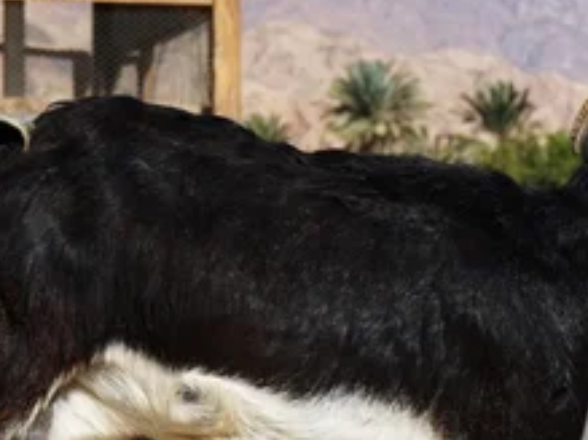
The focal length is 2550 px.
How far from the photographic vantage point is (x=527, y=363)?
25.4 ft

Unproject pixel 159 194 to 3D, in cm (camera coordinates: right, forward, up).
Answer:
(-41, 782, 8)

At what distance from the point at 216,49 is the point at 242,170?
77.5 feet

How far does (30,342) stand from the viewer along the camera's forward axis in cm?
769

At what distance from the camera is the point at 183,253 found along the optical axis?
7.76 meters

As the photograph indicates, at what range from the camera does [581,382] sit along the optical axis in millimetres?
7832

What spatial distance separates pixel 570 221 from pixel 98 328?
60.3 inches

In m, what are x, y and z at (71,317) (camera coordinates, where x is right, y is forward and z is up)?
(-0.66, 7.69, -0.29)

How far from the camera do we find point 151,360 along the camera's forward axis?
25.4ft

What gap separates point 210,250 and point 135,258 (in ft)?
0.75

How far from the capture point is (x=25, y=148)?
26.1 ft

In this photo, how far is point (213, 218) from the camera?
308 inches

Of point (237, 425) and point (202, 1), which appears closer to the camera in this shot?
point (237, 425)

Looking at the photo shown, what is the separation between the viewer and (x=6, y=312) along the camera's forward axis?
305 inches

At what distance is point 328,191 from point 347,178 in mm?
102

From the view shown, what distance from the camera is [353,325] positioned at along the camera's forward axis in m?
7.71

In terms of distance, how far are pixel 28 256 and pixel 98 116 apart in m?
0.56

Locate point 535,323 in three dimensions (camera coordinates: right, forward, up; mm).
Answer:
(739, 7789, -316)

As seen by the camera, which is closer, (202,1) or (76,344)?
(76,344)

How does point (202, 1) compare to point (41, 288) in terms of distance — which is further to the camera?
point (202, 1)

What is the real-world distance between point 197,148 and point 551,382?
1319 mm
